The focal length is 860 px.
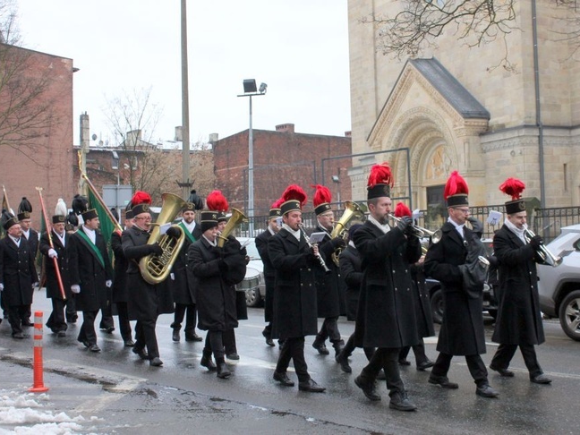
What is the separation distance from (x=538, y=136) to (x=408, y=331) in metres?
19.8

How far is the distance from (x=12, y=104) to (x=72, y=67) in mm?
7983

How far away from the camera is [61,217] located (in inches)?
575

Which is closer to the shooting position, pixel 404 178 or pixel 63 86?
pixel 404 178

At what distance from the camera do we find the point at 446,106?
27.8 metres

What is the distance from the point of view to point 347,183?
61758 millimetres

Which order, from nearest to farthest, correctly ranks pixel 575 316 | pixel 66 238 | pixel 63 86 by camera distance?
pixel 575 316 < pixel 66 238 < pixel 63 86

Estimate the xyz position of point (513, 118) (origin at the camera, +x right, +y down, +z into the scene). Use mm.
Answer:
(6919, -3064, 26417)

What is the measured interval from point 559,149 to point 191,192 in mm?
15498

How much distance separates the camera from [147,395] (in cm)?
887

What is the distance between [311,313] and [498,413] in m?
2.28

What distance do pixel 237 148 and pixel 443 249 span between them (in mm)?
51578

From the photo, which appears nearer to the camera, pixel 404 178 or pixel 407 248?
pixel 407 248

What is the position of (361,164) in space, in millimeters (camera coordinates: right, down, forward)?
(2924, -2188, 35117)

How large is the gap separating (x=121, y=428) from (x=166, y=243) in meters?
3.75

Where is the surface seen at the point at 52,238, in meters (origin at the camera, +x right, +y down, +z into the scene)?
(-4.03, 0.36, 14.56)

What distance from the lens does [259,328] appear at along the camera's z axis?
14720 mm

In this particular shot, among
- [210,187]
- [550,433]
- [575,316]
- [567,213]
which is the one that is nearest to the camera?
[550,433]

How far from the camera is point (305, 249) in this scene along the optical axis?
29.6 feet

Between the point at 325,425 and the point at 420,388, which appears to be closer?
the point at 325,425

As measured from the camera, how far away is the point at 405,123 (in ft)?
97.9

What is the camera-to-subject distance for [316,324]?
9.00 metres

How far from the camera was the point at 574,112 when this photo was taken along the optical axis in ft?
88.8
